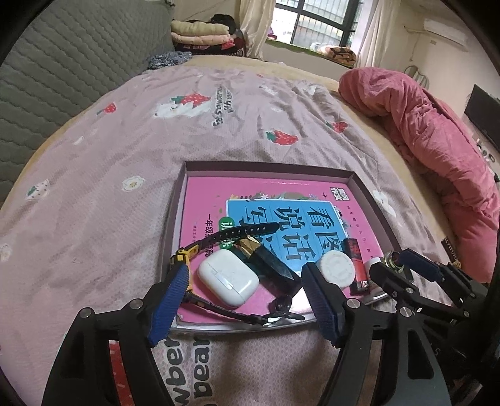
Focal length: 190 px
viewer distance to the white earbud case (m): 0.17
the white earbud case width across (m): 0.06
